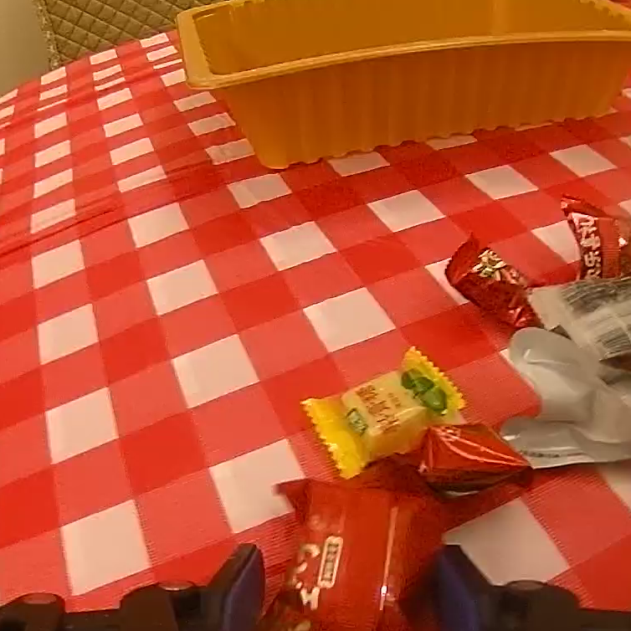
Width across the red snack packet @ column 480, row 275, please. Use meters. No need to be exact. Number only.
0.02
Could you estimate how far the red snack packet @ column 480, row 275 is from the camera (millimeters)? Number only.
220
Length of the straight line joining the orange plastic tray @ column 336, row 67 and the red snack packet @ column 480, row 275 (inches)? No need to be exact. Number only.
5
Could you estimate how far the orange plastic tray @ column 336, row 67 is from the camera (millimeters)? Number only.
263
